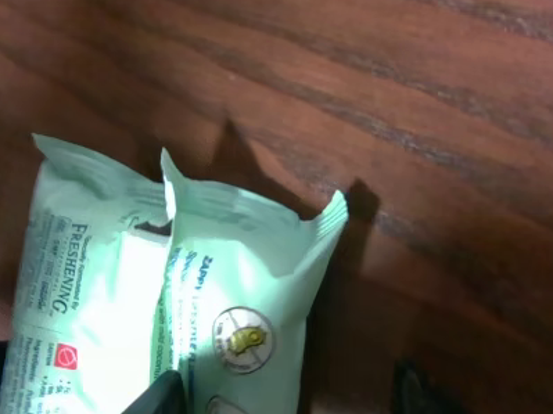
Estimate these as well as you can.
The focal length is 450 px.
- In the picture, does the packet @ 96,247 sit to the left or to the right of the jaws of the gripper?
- Left
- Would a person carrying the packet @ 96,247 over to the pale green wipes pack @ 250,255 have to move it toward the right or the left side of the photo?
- Right
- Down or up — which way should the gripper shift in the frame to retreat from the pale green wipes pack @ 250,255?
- Down
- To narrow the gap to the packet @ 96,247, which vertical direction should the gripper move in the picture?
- Up
